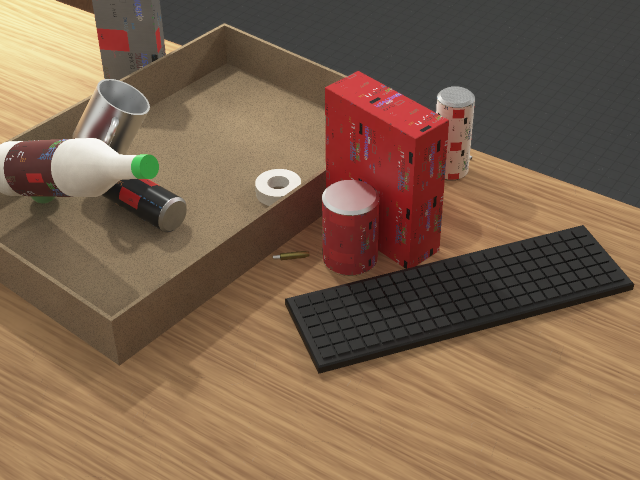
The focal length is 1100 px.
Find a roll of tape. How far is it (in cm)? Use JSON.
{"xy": [275, 180], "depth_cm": 160.7}
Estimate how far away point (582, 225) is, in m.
1.519
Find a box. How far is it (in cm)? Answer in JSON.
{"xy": [390, 161], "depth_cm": 139.3}
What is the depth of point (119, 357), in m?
1.337
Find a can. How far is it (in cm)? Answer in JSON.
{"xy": [350, 227], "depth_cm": 140.7}
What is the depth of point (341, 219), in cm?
140.1
